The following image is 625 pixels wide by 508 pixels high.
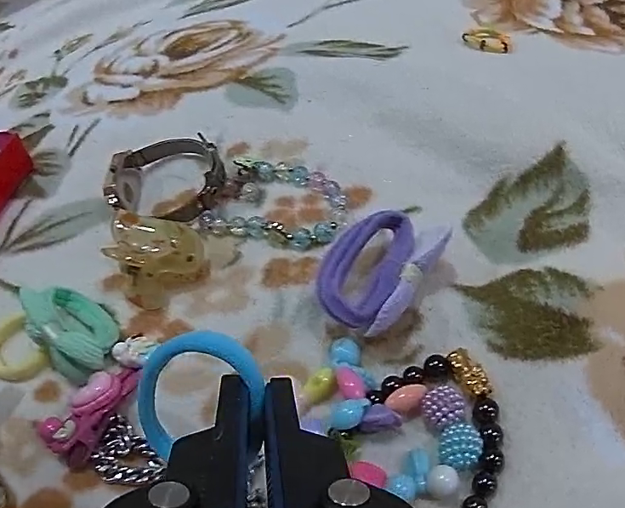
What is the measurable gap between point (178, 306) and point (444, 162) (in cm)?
13.0

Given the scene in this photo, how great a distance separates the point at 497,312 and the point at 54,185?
0.251 m

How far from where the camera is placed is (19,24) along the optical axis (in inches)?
18.53

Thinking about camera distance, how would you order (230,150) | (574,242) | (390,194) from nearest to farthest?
1. (574,242)
2. (390,194)
3. (230,150)

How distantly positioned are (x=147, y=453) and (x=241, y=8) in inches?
13.22

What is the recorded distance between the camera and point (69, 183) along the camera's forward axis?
0.280 meters

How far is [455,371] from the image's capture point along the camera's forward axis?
16.0cm

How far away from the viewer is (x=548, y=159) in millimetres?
214

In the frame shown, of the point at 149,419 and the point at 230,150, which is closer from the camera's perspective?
the point at 149,419

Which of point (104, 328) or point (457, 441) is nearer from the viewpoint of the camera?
point (457, 441)

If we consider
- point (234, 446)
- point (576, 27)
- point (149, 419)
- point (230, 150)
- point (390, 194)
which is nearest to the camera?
point (234, 446)

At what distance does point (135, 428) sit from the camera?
170mm

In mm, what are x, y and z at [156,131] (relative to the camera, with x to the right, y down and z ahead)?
(-90, -72, 289)

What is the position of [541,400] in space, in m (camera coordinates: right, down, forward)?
(0.072, 0.045, 0.147)

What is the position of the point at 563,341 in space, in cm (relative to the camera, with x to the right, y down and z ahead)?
(8.4, 2.9, 15.9)

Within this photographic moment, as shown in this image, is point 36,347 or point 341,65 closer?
point 36,347

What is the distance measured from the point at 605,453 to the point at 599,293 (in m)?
0.059

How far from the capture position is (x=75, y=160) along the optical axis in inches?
11.54

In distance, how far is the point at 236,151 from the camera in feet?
0.863

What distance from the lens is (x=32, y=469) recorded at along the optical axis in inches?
6.26

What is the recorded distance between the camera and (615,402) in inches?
5.44

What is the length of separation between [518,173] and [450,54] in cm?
10.6

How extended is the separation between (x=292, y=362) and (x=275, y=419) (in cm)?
7.3
